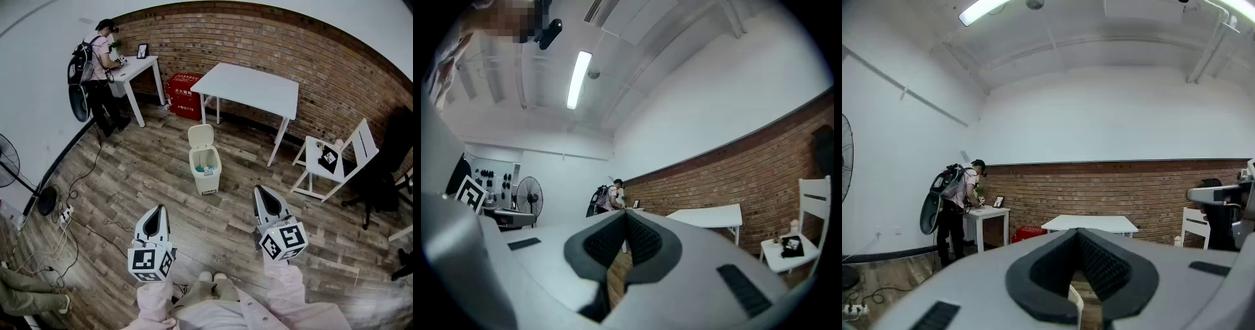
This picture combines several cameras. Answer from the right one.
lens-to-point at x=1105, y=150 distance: 1.40 meters
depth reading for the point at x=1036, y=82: 2.07 meters
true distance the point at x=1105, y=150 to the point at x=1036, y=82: 1.74 meters
